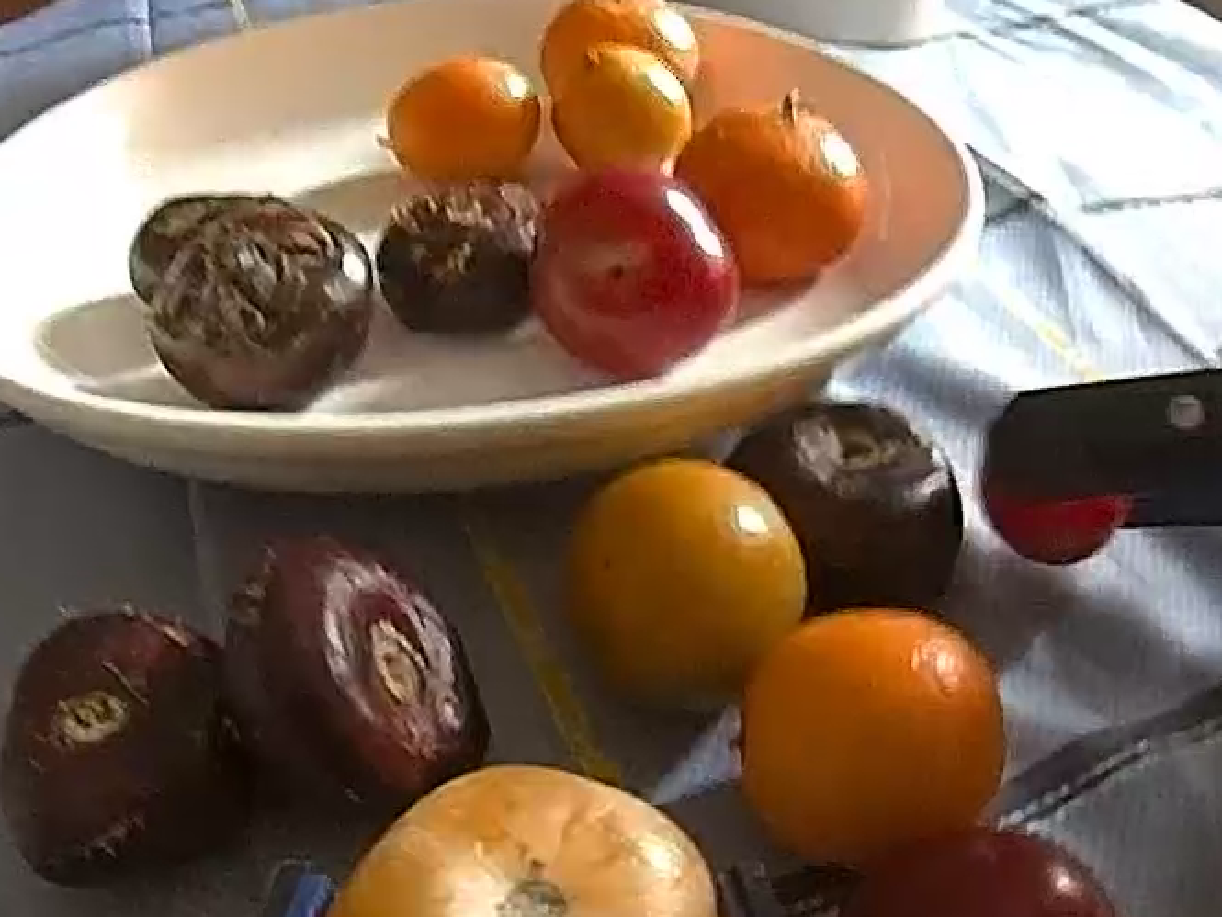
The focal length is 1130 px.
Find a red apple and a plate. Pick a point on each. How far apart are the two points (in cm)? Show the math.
Red apple: at (629, 267), depth ≈ 19.9 cm
Plate: at (28, 307), depth ≈ 24.6 cm
Gap across the image ≈ 13.8 cm
Depth gap = 24.6 − 19.9 = 4.7 cm
Distance = √(gap across the image² + depth gap²) = √(13.8² + 4.7²) = 14.6 cm
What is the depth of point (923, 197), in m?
0.245
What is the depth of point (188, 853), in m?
0.152
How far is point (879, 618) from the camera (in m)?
0.148
